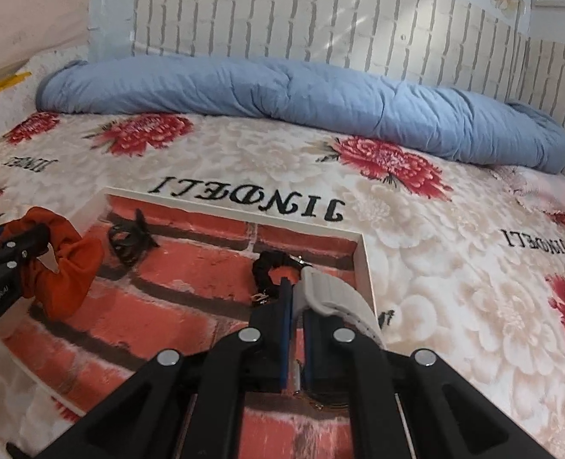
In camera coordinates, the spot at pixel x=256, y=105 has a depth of 621 mm.
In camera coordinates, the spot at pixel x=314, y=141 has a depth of 568 mm.
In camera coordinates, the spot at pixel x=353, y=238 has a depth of 286 mm.
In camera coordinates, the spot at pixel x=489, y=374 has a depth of 169 mm.
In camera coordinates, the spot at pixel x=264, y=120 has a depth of 638 mm.
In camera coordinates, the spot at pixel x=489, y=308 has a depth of 232 mm.
